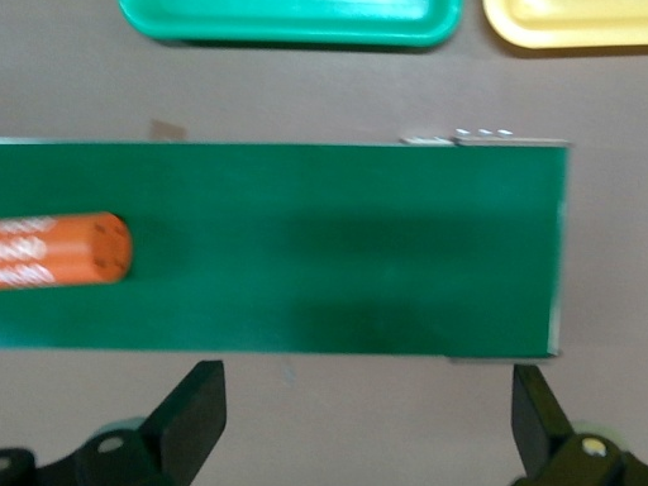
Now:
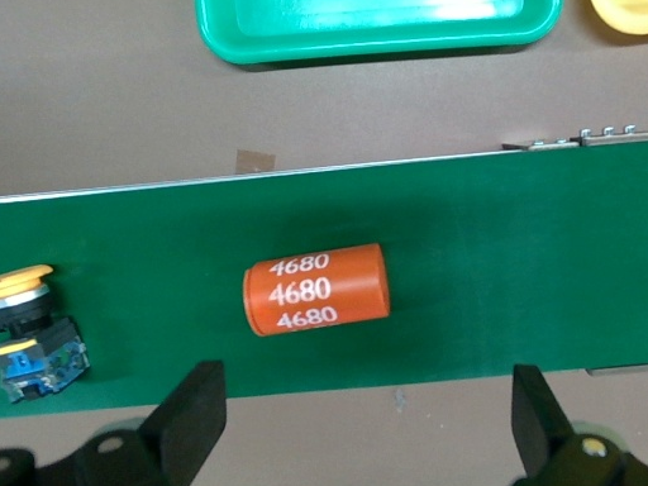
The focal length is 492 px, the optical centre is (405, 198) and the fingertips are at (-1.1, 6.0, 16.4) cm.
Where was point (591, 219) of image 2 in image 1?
[462, 214]
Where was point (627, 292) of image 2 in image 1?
[491, 287]
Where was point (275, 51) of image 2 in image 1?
[193, 29]
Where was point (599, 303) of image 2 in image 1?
[465, 294]
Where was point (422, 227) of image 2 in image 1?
[314, 206]
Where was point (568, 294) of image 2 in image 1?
[438, 283]
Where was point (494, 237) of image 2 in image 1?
[374, 221]
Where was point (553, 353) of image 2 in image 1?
[421, 338]
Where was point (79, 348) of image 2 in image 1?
out of view
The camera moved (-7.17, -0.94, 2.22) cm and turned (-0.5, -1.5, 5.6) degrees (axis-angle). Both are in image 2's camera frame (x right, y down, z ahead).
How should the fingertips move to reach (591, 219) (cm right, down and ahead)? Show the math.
In image 1: (462, 214)
Lens distortion: small
Corrected for the turn = (462, 214) rotated by (0.5, 1.5, -5.6) degrees = (476, 203)
Parallax in x = 476 - 591 = -115 px
Pixels from centre = 476 - 405 = 71 px
Depth = (focal length × move right - pixels from centre × move ahead) / parallax = (492 × (-7.17) - 71 × 2.22) / (-115) = (-3527.64 - 157.62) / (-115) = -3685.26 / (-115) = 32.0 cm
Right of the camera = (x - centre x) × depth / focal length = (591 - 405) × 32.0 / 492 = 12.1 cm
Down from the camera = (y - centre y) × depth / focal length = (219 - 198) × 32.0 / 492 = 1.4 cm
Offset = (right, down, depth) - fingertips = (12.1, 1.4, 32.0) - (-1.1, 6.0, 16.4) = (13.2, -4.6, 15.6) cm
Between the fingers? no
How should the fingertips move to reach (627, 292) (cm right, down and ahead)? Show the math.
In image 1: (491, 287)
Lens distortion: small
Corrected for the turn = (491, 287) rotated by (0.5, 1.5, -5.6) degrees = (512, 274)
Parallax in x = 512 - 627 = -115 px
Pixels from centre = 512 - 405 = 107 px
Depth = (focal length × move right - pixels from centre × move ahead) / parallax = (492 × (-7.17) - 107 × 2.22) / (-115) = (-3527.64 - 237.54) / (-115) = -3765.18 / (-115) = 32.7 cm
Right of the camera ≈ 14.9 cm
Down from the camera ≈ 6.4 cm
Offset = (right, down, depth) - fingertips = (14.9, 6.4, 32.7) - (-1.1, 6.0, 16.4) = (16.0, 0.4, 16.3) cm
Between the fingers? no
